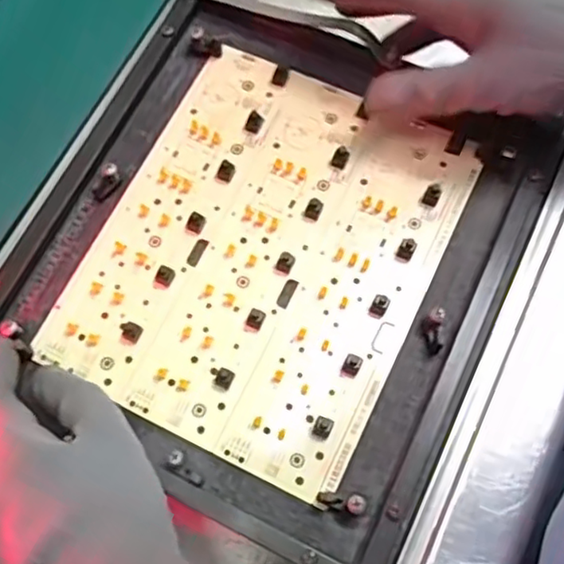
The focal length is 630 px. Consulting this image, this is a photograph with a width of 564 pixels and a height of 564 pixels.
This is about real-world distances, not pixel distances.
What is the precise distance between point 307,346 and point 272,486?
0.07m

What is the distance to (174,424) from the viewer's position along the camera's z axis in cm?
30.1

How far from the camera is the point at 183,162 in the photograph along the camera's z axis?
13.99 inches

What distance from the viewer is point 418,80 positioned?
1.077 ft

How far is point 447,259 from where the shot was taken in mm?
341

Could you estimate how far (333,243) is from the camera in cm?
34.3

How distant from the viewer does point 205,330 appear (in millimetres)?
320

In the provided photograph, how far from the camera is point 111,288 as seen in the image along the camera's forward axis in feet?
1.07

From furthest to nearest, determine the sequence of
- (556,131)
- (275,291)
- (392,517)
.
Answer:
(556,131) > (275,291) > (392,517)

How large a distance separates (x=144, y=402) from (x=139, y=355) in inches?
0.96

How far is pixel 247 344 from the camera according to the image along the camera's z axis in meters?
0.32

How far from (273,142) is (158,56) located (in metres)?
0.09

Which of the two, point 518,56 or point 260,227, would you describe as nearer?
point 518,56

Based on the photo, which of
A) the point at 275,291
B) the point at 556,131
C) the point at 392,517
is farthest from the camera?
the point at 556,131

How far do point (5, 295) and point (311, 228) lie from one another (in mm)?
166

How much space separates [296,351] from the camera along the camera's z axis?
0.32 m

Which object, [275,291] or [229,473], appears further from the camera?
[275,291]

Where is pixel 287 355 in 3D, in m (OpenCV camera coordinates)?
(0.002, 0.038, 0.319)

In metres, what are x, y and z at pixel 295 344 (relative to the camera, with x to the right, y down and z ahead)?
(0.007, 0.032, 0.321)

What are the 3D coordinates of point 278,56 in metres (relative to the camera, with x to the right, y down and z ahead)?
(-0.003, -0.133, 0.386)

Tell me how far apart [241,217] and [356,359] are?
0.10 m

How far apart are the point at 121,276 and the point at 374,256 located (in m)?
0.13

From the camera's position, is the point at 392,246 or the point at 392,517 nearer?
the point at 392,517
